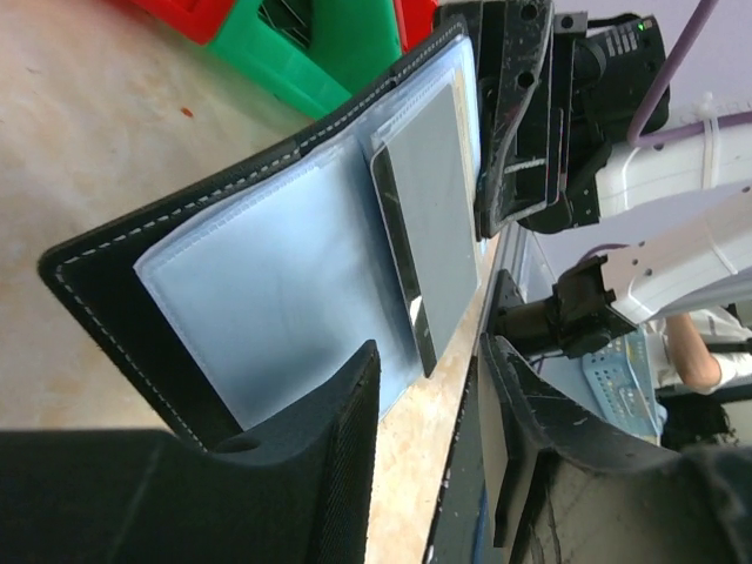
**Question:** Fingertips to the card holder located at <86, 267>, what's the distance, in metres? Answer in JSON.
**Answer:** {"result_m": 0.089}

